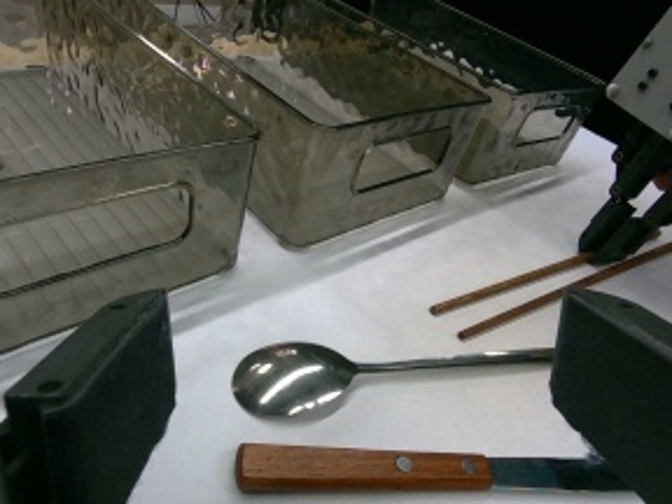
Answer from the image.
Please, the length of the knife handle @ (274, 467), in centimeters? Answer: My estimate is 9.7 centimeters.
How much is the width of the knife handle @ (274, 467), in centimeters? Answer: I'd say 1.3 centimeters.
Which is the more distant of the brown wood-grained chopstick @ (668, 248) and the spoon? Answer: That would be the brown wood-grained chopstick.
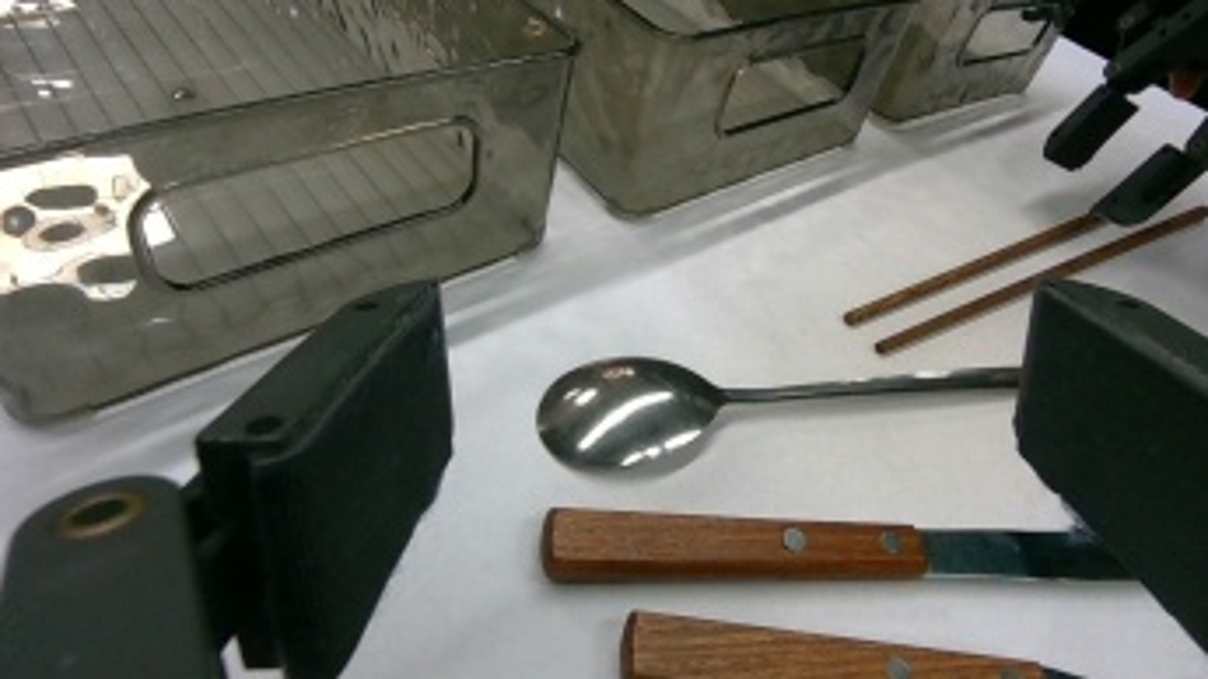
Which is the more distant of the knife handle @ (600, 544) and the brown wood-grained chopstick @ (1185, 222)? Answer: That would be the brown wood-grained chopstick.
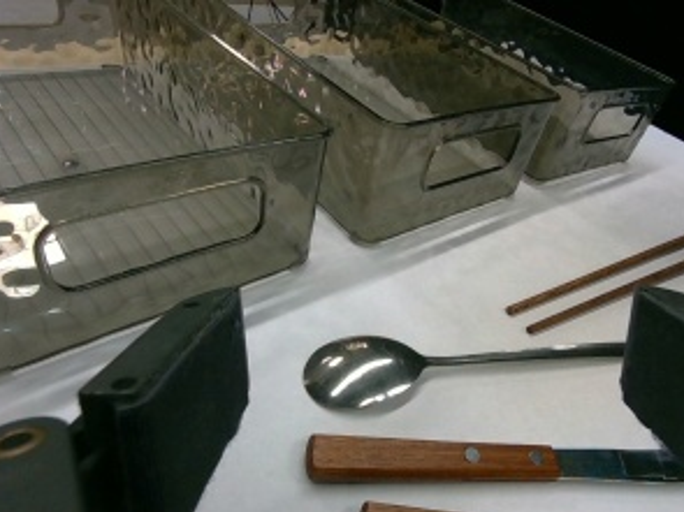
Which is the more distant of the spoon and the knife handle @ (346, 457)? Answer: That would be the spoon.
